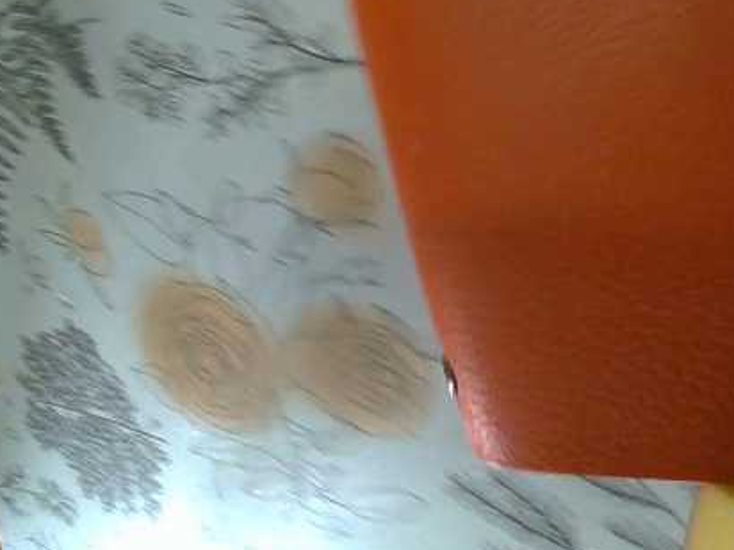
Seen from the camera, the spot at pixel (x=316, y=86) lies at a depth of 118 mm.
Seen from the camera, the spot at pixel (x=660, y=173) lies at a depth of 84 mm.
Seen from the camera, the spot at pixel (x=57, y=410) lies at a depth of 199 mm.
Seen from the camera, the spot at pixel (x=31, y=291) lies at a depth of 183 mm.
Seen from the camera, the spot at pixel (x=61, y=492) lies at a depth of 216 mm.
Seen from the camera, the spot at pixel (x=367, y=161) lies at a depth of 119 mm.
